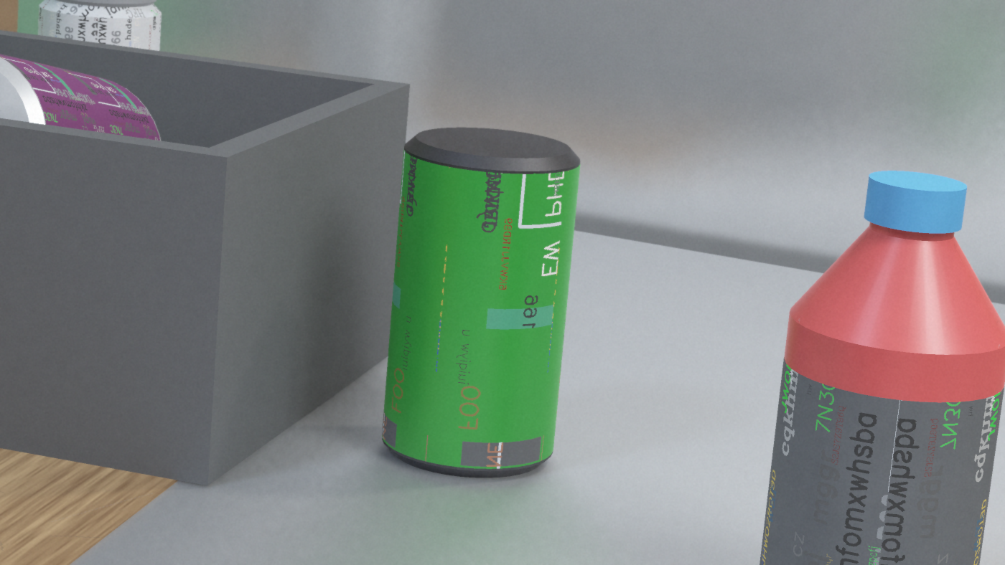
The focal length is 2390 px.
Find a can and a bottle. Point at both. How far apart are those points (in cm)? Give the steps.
Can: pixel (479, 300), depth ≈ 87.2 cm
Bottle: pixel (889, 394), depth ≈ 71.6 cm
Offset in the image plane ≈ 12.7 cm
Depth offset = 87.2 − 71.6 = 15.6 cm
Total distance = √(offset in the image plane² + depth offset²) = √(12.7² + 15.6²) = 20.1 cm
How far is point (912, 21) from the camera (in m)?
1.26
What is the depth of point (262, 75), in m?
1.02
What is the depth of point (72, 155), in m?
0.84
